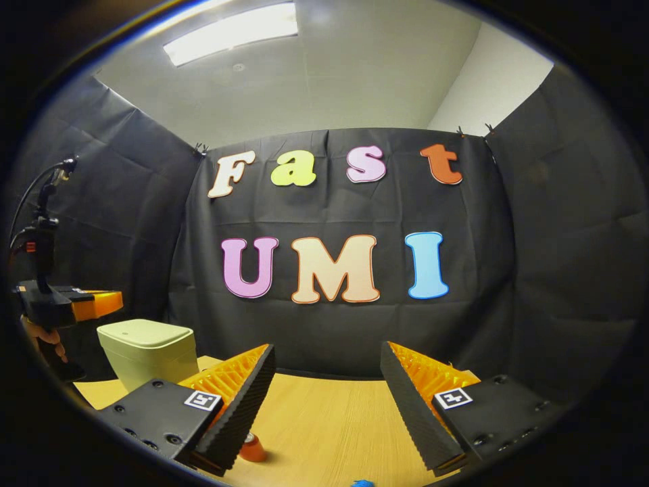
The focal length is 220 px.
Identify the one closer to the camera: the spot at pixel (354, 371) or the spot at pixel (178, 301). The spot at pixel (354, 371).
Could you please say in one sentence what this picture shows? A fisheye view shows two black and orange gripper fingers over a wooden table, with colourful letters spelling "Fast UMI" on a black cloth backdrop and a pale green container to the left.
The table @ (330, 426) and the spot at pixel (315, 224): which of them is farther from the lens? The spot at pixel (315, 224).
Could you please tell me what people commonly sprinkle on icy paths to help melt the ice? Salt
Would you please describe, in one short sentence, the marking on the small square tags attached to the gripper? The tags have a black-and-white blocky marker pattern.
Estimate how far the table @ (330, 426) lies from the spot at pixel (205, 272) in the physical scene. (Unit: millimetres) 930 mm.
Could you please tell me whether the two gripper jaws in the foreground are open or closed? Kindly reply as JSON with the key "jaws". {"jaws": "open"}
